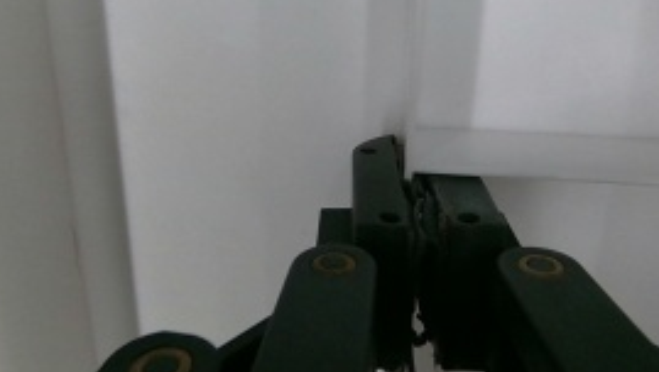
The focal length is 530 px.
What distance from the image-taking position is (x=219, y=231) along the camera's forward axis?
18.2cm

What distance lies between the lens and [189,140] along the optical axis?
6.78 inches

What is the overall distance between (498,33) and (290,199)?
0.082m

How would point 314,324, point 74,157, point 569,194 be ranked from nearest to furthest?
point 314,324, point 569,194, point 74,157

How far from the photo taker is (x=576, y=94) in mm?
138

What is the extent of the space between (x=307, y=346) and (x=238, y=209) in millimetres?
121

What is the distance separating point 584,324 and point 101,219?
0.164 metres

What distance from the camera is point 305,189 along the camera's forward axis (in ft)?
0.562

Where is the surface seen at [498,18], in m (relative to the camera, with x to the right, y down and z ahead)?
(0.044, -0.043, 0.132)

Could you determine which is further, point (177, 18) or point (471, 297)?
point (177, 18)

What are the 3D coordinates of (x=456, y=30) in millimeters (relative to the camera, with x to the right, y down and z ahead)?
(34, -41, 136)

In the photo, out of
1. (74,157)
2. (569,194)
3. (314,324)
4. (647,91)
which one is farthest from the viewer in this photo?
(74,157)

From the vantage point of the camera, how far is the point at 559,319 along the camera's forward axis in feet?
0.204

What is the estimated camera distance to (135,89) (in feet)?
0.556

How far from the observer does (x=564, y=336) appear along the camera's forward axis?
0.195ft

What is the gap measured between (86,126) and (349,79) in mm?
88

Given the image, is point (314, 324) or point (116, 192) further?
point (116, 192)

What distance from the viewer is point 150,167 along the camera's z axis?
0.583ft

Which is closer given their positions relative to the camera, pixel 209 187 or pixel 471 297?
pixel 471 297

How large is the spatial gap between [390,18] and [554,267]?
90 millimetres

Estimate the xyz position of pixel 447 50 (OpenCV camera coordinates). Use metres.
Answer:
(0.032, -0.037, 0.139)

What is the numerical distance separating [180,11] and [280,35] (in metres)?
0.032

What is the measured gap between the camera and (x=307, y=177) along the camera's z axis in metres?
0.170
